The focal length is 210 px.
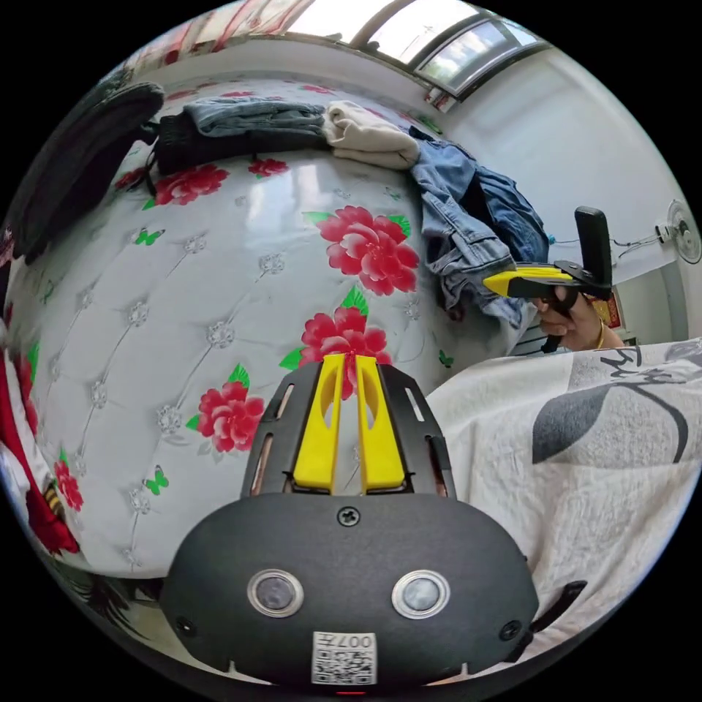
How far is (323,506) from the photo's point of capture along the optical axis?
1.88 inches

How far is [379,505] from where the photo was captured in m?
0.048

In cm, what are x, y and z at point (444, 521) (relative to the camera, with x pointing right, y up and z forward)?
(2.5, -4.6, 4.3)

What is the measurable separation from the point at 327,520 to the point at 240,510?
0.026m

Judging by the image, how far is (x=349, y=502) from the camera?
4.9 cm

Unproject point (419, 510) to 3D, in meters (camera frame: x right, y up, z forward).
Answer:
(0.019, -0.043, 0.047)

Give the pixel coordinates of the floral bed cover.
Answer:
(219, 292)

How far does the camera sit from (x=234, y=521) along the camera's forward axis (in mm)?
41

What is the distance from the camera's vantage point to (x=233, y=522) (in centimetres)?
4.0

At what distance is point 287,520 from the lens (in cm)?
4.4

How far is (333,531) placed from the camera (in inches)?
1.66

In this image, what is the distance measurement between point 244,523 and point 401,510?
0.144ft

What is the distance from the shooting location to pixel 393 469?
0.064 meters

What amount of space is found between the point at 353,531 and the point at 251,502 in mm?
30

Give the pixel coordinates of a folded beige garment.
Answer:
[369, 134]
